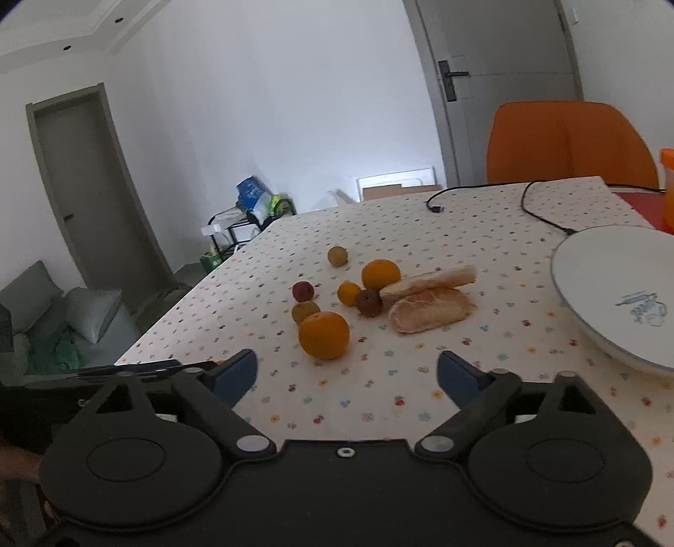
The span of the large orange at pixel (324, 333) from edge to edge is 4 centimeters.
